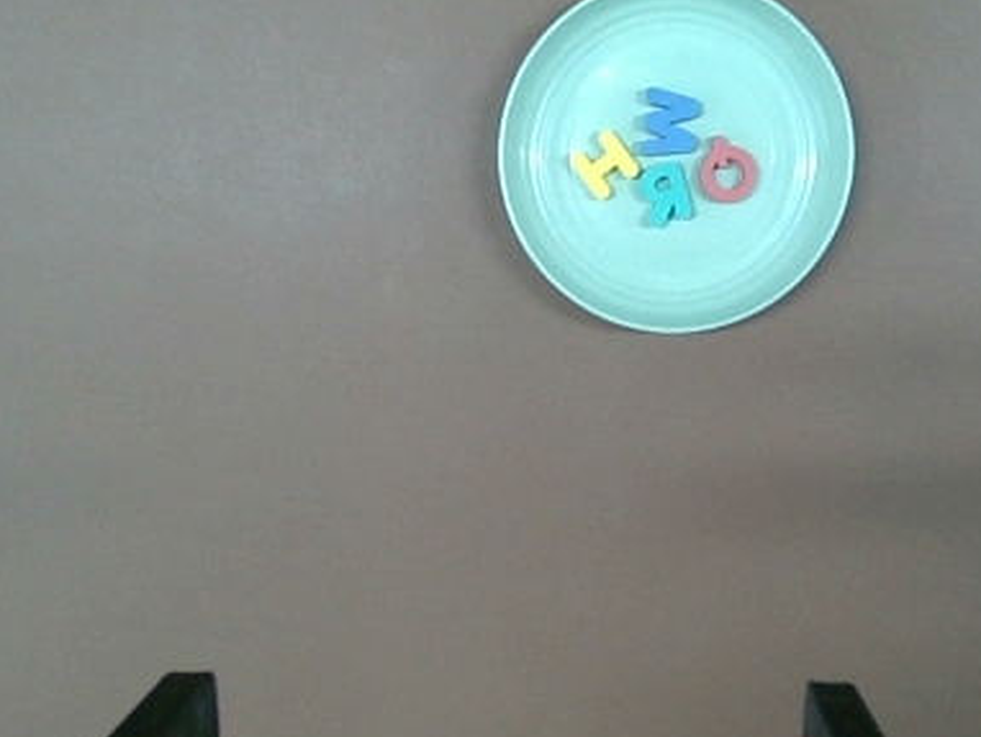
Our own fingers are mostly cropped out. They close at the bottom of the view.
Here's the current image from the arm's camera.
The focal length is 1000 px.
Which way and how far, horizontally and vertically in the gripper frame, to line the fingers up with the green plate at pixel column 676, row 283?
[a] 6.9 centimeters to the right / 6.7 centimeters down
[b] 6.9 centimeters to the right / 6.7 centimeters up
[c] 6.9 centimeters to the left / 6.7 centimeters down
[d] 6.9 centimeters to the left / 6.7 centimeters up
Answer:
b
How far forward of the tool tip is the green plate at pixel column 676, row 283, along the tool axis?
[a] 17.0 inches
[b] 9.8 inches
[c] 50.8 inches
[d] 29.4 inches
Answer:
a
